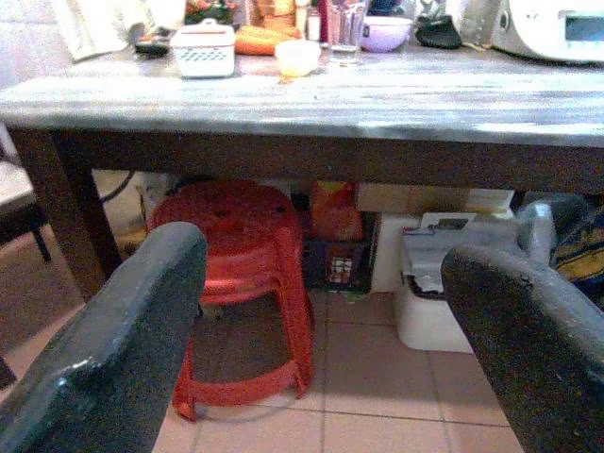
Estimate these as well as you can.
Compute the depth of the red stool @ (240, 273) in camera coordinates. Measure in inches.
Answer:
About 27.2 inches.
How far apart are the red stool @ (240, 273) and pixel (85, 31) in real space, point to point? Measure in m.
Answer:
It's about 0.826 meters.
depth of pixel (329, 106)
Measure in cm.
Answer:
Depth: 50.6 centimeters.
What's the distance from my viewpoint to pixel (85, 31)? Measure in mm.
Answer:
Somewhere near 1012 millimeters.
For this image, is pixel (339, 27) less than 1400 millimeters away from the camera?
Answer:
yes
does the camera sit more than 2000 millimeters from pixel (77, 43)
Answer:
no
